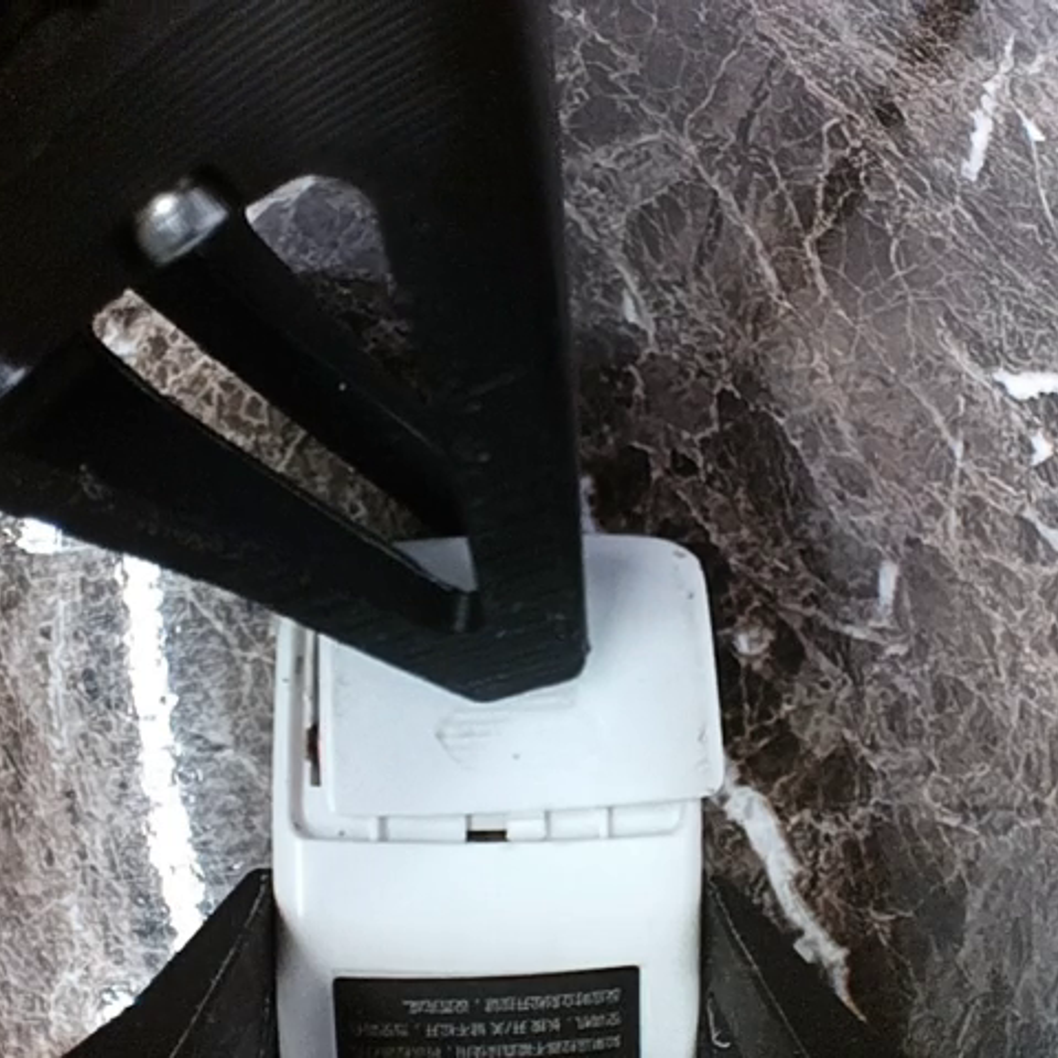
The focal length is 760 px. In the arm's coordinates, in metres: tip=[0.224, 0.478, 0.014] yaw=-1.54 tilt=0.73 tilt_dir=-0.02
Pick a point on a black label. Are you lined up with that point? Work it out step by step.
Black label: at (547, 1015)
Going straight down, the gripper lands at: (493, 914)
Gap right in the picture: about 0.006 m
Gap up in the picture: about -0.010 m
Picture right, in the arm's axes = (cos(yaw), sin(yaw)) = (cos(-1.54), sin(-1.54)) = (0.031, -1.000)
Picture up, in the arm's axes = (-sin(yaw), cos(yaw)) = (1.000, 0.031)
Move = gap right * picture right + gap up * picture up = 0.006 * (0.031, -1.000) + (-0.010) * (1.000, 0.031) = (-0.010, -0.006) m
Target = tip + move = (0.224, 0.478) + (-0.010, -0.006) = (0.214, 0.472) m
Length of the move = sqrt((-0.010)^2 + (-0.006)^2) = 0.012 m
Lined up (within 0.02 m)? 0.012 < 0.02, so yes
